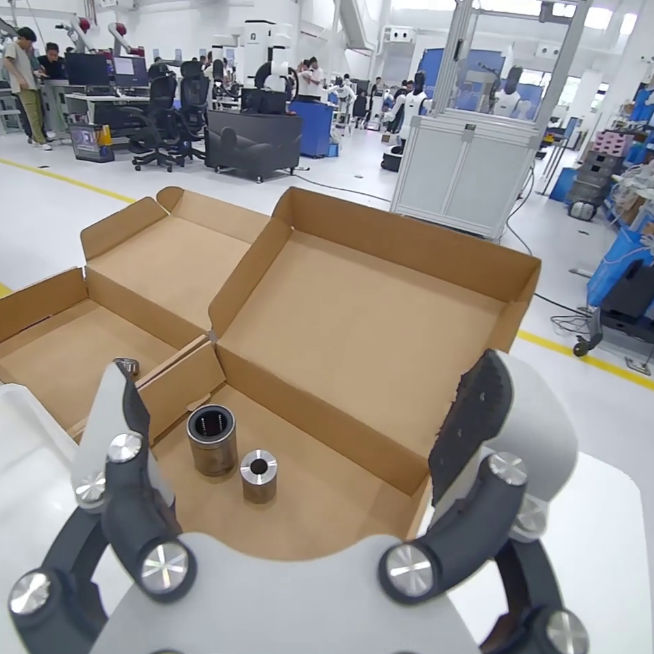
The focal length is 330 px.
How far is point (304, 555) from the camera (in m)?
0.323
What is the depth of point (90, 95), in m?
3.486
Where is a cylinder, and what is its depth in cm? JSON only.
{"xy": [209, 438], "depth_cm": 33.7}
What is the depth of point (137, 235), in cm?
62.7
